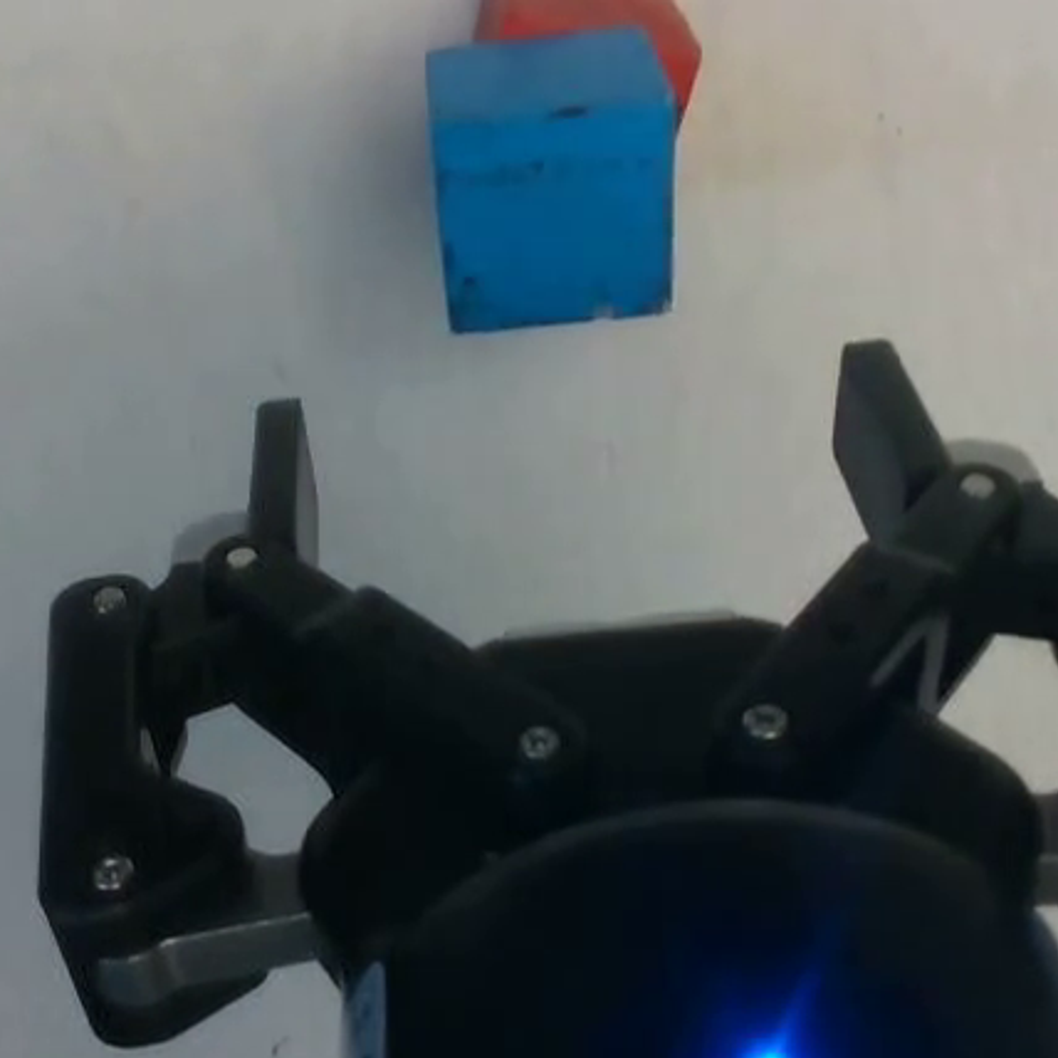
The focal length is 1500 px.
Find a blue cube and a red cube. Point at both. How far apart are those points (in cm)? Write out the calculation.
Blue cube: at (552, 129), depth ~ 30.1 cm
Red cube: at (685, 60), depth ~ 34.5 cm
Difference across the image ~ 4.6 cm
Depth difference = 34.5 - 30.1 = 4.4 cm
Distance = sqrt(difference across the image**2 + depth difference**2) = sqrt(4.6**2 + 4.4**2) = 6.4 cm
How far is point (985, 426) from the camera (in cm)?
45.4
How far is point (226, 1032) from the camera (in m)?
0.621
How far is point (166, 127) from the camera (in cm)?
40.5
